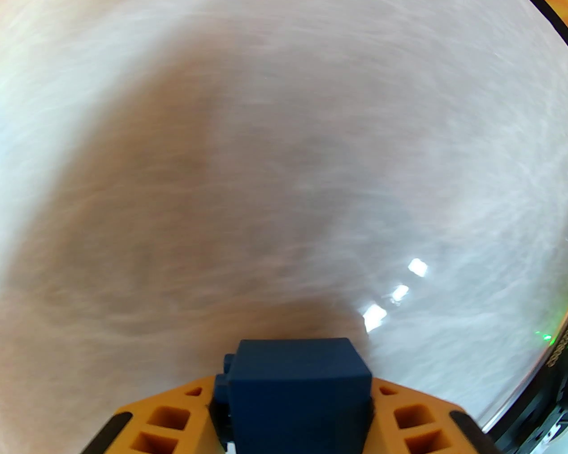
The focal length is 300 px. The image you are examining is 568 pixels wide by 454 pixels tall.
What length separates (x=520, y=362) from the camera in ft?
0.348

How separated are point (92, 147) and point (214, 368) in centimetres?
10.6

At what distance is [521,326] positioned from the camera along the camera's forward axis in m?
0.107

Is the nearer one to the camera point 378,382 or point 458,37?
point 378,382

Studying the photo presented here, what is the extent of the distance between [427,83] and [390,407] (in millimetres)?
126

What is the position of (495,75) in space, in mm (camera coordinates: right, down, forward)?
(113, -83, 112)

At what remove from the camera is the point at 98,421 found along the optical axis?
103 mm

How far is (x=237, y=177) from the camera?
4.21 inches

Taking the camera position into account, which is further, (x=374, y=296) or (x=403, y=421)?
(x=374, y=296)

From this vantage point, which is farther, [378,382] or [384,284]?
[384,284]

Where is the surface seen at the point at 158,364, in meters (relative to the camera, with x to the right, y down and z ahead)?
(-0.051, 0.055, 0.104)

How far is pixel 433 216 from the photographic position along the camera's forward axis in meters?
0.109

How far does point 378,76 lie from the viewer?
0.359ft

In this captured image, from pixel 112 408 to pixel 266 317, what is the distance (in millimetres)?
91

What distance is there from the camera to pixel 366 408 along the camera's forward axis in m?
0.069

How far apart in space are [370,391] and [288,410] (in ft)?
0.079

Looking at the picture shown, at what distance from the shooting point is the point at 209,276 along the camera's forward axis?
0.347ft

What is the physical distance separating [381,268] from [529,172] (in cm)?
10.0

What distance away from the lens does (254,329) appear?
105mm

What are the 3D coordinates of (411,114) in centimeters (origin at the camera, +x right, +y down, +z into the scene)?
(5.2, -4.7, 10.9)
